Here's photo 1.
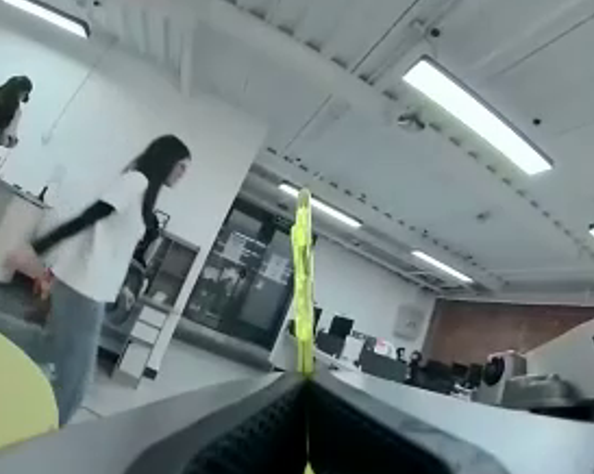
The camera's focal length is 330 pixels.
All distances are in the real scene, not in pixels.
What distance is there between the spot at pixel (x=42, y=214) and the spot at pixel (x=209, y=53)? About 1.97m.
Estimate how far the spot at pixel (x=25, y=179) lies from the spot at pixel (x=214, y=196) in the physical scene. About 1.79m.
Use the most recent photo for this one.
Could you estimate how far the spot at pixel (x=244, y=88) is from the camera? About 2.93m.
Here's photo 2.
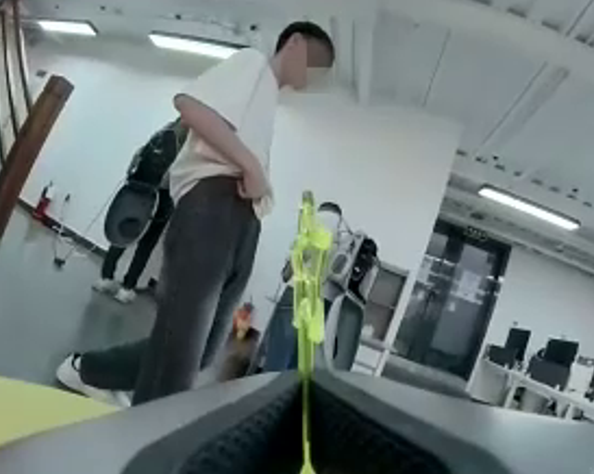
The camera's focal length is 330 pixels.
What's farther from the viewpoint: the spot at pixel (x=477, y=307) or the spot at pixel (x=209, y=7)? The spot at pixel (x=477, y=307).
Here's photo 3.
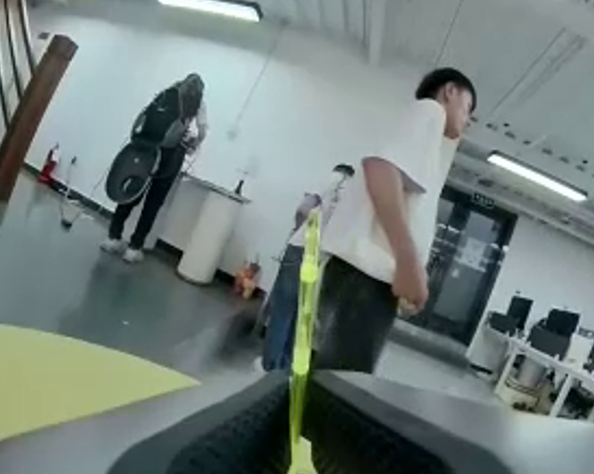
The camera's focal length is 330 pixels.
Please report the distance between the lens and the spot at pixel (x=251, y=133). About 2.83m.
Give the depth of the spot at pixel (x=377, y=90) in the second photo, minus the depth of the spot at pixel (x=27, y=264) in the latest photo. 1.49m.
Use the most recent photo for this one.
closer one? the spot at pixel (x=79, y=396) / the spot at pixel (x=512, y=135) The spot at pixel (x=79, y=396).
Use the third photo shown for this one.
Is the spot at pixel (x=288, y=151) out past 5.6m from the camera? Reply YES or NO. NO.
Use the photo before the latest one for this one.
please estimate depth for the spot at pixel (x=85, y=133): About 3.30m.
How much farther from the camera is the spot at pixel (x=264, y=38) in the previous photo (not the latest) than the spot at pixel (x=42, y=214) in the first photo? 0.46m.
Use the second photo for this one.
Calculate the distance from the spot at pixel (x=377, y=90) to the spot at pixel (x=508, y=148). About 1.41m.
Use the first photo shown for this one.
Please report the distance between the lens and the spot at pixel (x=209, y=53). About 2.60m.
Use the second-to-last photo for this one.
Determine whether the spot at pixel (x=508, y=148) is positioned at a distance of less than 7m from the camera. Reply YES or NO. YES.
